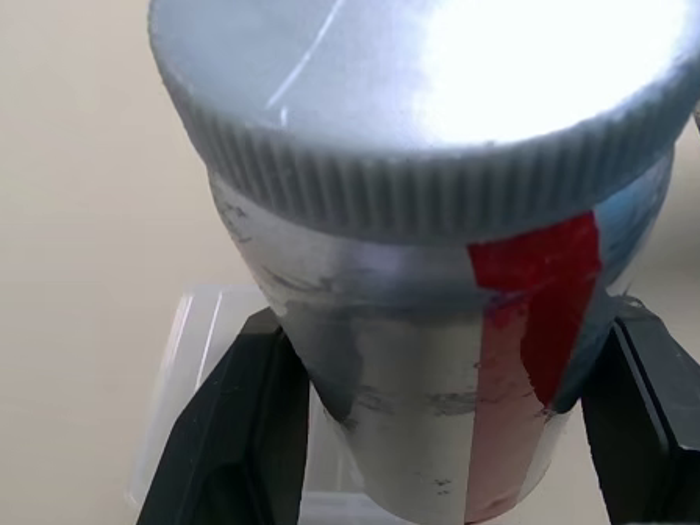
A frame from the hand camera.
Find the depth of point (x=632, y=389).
around 9.4 cm
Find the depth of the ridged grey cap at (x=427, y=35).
around 6.0 cm
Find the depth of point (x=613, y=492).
around 10.1 cm
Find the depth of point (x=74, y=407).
around 28.4 cm
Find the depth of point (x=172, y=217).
around 35.4 cm
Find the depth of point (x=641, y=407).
around 9.0 cm
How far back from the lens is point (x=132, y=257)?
around 33.8 cm
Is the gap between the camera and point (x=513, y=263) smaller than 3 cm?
no
